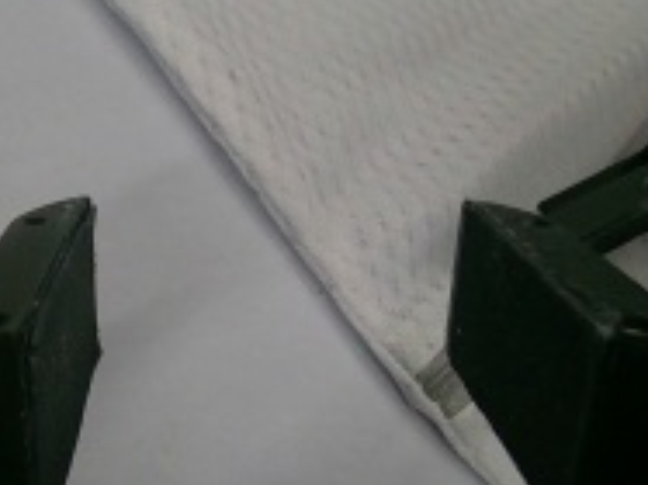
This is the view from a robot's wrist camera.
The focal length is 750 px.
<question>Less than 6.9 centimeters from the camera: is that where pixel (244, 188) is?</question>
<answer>No</answer>
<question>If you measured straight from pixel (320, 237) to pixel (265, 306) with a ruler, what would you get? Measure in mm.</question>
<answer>About 22 millimeters</answer>
